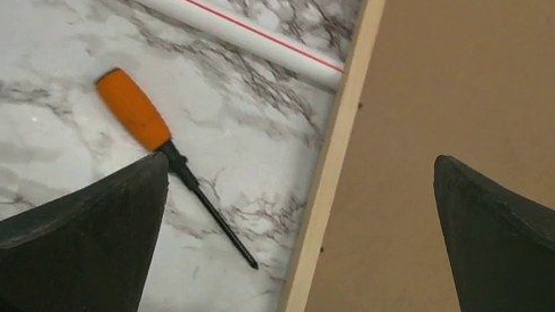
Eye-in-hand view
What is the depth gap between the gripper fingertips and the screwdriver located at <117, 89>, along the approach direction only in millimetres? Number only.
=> 134
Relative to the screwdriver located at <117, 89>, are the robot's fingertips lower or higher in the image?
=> lower
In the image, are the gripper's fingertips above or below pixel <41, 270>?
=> above
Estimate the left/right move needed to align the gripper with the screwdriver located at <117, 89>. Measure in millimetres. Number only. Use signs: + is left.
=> 138
